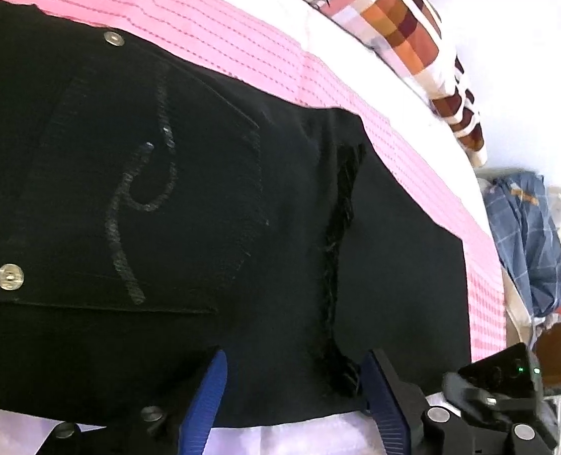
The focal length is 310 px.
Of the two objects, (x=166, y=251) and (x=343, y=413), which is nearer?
(x=166, y=251)

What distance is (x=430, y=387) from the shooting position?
25.2 cm

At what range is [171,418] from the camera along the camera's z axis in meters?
0.070

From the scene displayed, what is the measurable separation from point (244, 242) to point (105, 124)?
0.093 meters

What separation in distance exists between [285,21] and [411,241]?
0.948 feet

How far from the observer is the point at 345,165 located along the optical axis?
0.240 m

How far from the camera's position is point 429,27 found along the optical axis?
418mm

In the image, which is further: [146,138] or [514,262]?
[514,262]

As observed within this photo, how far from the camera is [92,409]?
0.298 ft

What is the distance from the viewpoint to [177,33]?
20.0 centimetres

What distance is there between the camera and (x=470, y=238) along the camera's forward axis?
1.611ft

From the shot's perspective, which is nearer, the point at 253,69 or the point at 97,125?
the point at 97,125

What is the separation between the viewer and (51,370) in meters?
0.086

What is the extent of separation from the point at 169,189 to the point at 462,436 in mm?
147

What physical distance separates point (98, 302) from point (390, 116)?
415 mm

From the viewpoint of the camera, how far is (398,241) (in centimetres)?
27.5

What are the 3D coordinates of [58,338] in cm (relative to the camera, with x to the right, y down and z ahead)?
(-8.7, 3.9, 9.2)

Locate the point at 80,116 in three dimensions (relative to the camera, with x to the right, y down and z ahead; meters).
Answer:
(-0.083, -0.050, 0.105)

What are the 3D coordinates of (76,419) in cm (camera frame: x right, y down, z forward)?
(-8.3, 7.1, 8.5)

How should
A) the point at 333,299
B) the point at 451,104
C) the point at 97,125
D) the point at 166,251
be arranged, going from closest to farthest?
the point at 97,125
the point at 166,251
the point at 333,299
the point at 451,104

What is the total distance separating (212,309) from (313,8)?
1.460 feet

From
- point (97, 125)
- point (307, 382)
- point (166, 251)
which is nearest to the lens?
point (97, 125)

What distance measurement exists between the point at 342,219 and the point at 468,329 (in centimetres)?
27.9
